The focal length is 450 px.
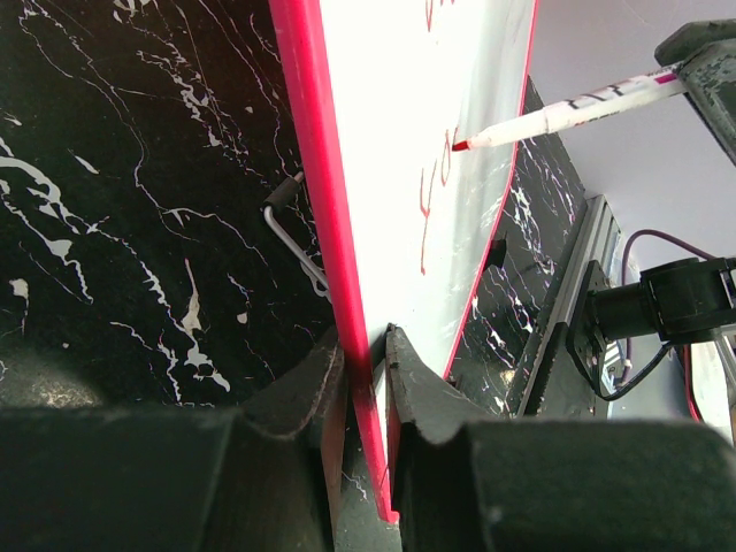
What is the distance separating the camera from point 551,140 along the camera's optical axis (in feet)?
2.15

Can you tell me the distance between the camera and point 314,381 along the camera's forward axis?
9.7 cm

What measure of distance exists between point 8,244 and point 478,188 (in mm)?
218

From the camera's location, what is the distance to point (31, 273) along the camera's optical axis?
16.7 centimetres

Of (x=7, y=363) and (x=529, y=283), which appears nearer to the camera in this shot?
(x=7, y=363)

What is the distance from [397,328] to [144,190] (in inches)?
5.59

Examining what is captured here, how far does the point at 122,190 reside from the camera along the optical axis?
19.9 cm

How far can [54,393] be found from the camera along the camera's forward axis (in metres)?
0.16

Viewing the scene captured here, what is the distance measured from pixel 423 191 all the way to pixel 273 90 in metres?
0.18

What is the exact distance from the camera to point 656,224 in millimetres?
763

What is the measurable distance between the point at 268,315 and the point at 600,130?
69.3 centimetres

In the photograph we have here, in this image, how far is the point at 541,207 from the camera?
0.55 m

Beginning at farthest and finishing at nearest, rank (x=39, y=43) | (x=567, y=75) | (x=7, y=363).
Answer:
1. (x=567, y=75)
2. (x=39, y=43)
3. (x=7, y=363)

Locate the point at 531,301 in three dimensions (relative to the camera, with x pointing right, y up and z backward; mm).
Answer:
(168, -22, -463)

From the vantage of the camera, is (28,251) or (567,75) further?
(567,75)

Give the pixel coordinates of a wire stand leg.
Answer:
[294, 247]

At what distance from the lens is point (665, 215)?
0.75m

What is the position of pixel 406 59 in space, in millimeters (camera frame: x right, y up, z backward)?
(9, 55, -112)
